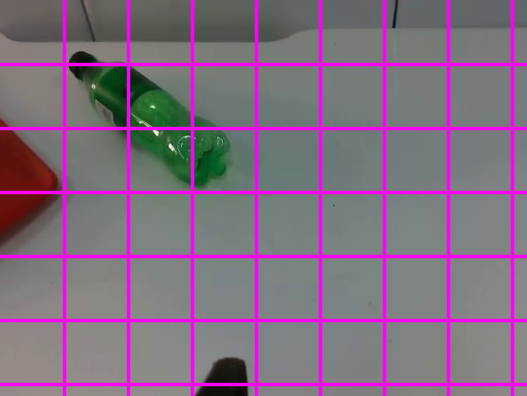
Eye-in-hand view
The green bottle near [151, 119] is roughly 5.8 centimetres across.
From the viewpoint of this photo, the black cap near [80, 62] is 63.5 centimetres away.
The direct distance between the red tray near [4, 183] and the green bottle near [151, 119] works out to 16.3 centimetres.
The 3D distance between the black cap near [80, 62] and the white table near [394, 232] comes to 39.5 centimetres.
